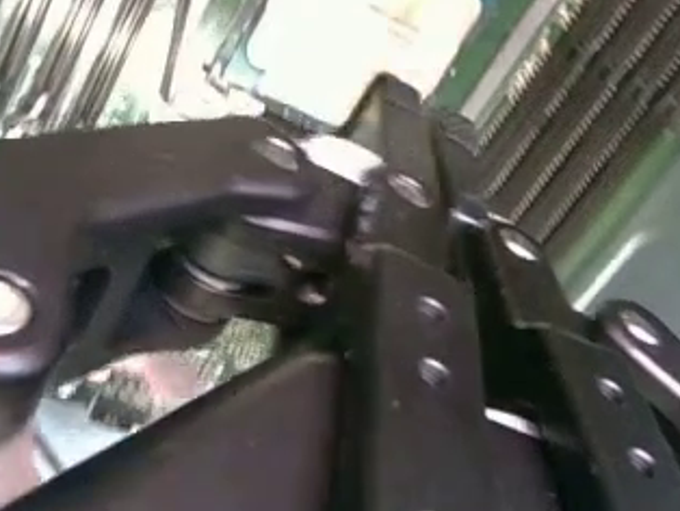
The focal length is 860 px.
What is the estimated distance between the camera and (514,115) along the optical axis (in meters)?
0.215

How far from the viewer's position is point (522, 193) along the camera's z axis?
227mm

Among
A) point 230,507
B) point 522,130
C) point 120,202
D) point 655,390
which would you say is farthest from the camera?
point 522,130

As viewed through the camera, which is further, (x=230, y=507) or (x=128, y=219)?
(x=128, y=219)

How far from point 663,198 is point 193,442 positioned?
0.600ft

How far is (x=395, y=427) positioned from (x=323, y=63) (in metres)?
0.135

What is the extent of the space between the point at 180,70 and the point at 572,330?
12.1 centimetres

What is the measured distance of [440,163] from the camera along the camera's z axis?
14.6 cm

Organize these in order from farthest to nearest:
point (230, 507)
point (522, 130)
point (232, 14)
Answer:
point (522, 130) > point (232, 14) > point (230, 507)

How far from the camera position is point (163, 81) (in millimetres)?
205

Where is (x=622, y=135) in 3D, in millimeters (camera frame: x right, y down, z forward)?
(73, -31, 220)

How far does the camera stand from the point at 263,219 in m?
0.108

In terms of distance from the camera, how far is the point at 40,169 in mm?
89

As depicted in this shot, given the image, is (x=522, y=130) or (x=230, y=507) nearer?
(x=230, y=507)

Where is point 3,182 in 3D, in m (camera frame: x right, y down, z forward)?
(-0.033, -0.007, 0.084)

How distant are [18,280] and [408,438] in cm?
3.6

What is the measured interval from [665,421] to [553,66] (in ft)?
0.383

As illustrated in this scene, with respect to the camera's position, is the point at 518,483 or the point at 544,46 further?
the point at 544,46

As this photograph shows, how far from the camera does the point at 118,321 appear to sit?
0.342 feet

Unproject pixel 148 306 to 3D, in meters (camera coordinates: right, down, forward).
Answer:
(-0.024, 0.006, 0.109)

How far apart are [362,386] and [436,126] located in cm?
8.5

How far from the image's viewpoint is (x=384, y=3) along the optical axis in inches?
7.49

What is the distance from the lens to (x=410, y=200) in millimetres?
125
